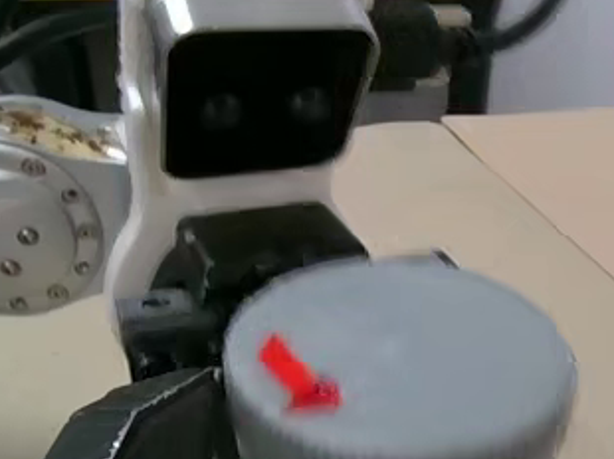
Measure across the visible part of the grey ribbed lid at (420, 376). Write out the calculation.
Actual size ≈ 4.5 cm
Edge pixels: (226, 376), (575, 376)
Size in the image = 575 − 226 = 349 px
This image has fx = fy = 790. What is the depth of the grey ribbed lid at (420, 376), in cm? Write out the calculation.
Distance from the camera = focal length × actual size / size in the image = 790 × 4.5 / 349 = 10.2 cm
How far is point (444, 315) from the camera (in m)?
0.115
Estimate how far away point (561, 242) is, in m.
0.532
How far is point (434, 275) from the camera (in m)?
0.130
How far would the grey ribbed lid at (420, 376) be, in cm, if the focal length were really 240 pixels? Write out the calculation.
Distance from the camera = focal length × actual size / size in the image = 240 × 4.5 / 349 = 3.1 cm
